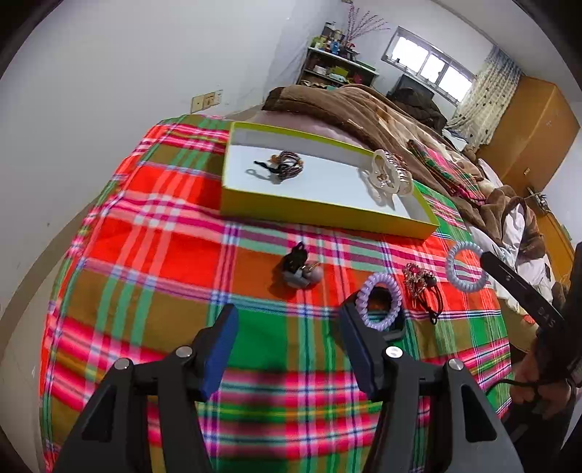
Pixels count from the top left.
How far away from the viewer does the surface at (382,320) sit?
Roughly 18.0 centimetres from the viewpoint.

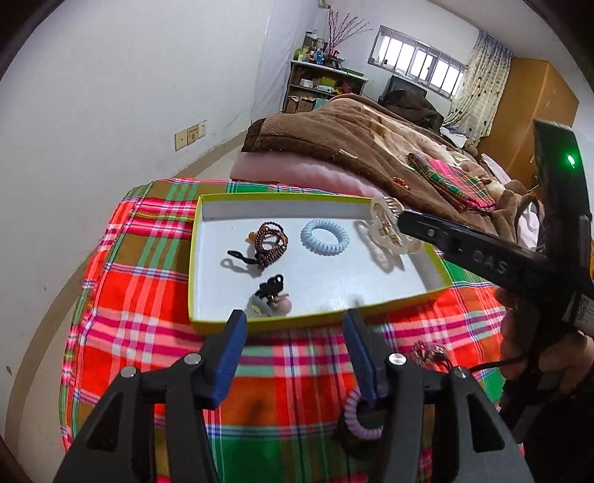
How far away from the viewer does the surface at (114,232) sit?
Roughly 21.2 centimetres from the viewpoint.

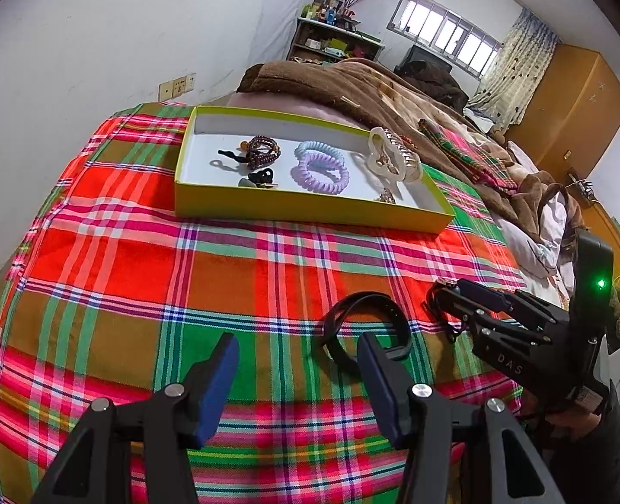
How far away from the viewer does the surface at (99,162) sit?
Roughly 18.7 centimetres from the viewpoint.

